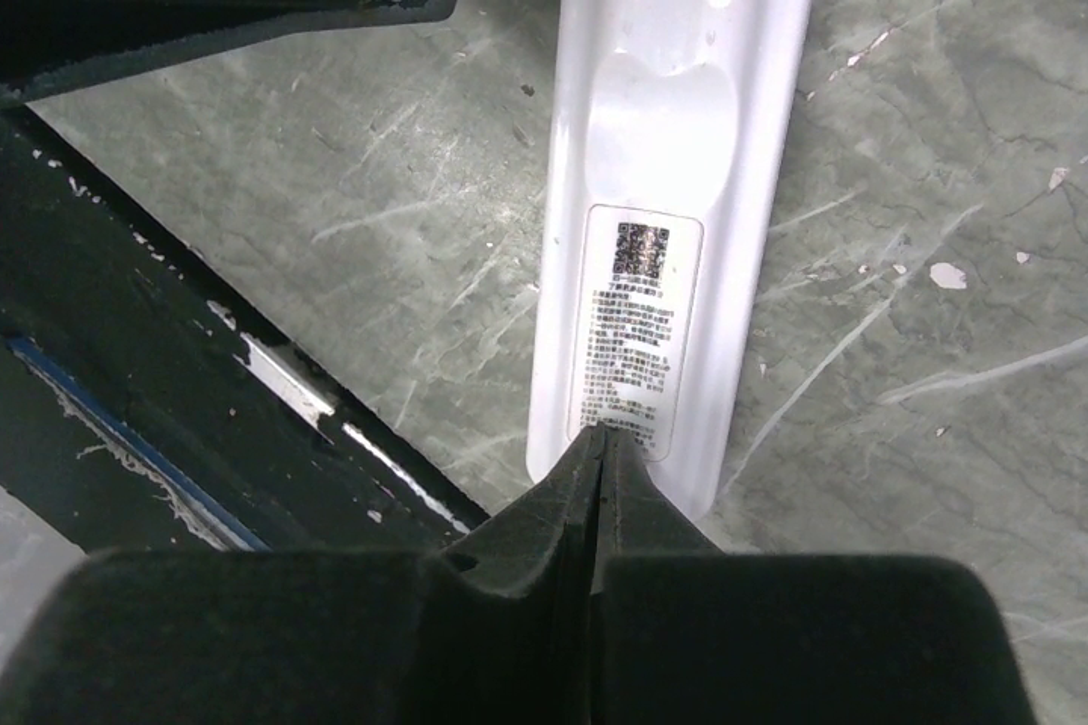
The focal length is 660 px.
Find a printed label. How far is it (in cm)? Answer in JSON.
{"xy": [639, 242], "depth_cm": 13.5}
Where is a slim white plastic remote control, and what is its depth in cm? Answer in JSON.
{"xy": [674, 67], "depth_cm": 12.4}
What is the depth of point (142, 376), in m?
0.202
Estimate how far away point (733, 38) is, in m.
0.122
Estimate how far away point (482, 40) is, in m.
0.152
